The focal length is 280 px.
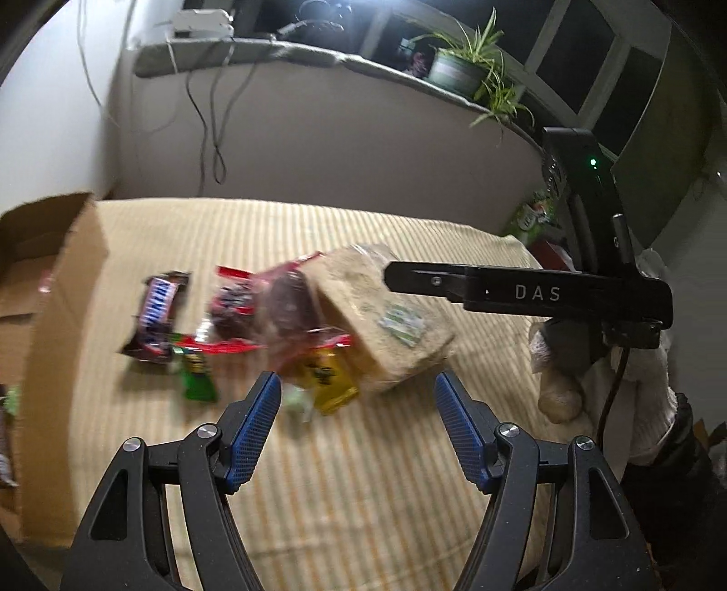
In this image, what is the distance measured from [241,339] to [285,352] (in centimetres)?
3.0

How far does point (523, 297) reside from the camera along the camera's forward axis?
0.103 metres

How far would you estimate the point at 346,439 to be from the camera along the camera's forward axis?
16.0cm

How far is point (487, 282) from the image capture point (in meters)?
0.108

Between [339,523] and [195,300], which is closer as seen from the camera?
[339,523]

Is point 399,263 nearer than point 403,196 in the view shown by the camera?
Yes

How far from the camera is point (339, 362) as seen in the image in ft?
0.611

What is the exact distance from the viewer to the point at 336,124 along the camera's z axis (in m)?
0.505

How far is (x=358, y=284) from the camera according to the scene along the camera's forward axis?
20.0 centimetres

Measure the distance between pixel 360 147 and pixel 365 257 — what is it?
0.465 metres

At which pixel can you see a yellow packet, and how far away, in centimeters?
[330,378], 17.9 centimeters

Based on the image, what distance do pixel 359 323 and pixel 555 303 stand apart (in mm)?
121

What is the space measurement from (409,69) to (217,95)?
97.0 cm

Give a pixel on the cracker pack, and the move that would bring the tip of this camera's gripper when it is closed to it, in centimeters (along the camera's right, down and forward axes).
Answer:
[386,314], offset (2.1, -2.6, 6.4)

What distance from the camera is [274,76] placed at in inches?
15.32

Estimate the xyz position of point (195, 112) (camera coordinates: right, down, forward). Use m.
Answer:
(-0.329, -0.384, 0.397)

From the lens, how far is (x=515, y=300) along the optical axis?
4.10 inches

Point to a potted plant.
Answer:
(459,68)

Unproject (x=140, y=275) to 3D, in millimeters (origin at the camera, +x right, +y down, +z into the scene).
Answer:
(-182, -22, 181)

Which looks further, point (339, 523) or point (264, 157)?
point (264, 157)
